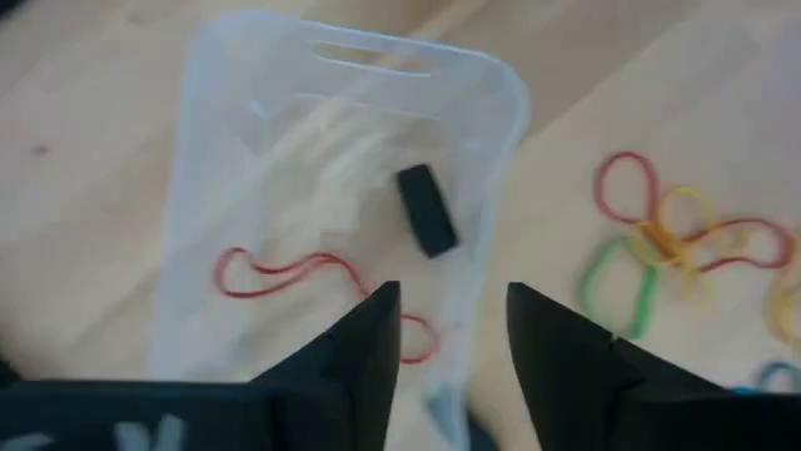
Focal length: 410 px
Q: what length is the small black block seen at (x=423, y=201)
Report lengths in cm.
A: 5.2 centimeters or so.
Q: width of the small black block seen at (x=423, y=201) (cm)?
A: It measures about 2.2 centimeters.
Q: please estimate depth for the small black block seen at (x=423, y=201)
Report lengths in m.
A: 0.228 meters.
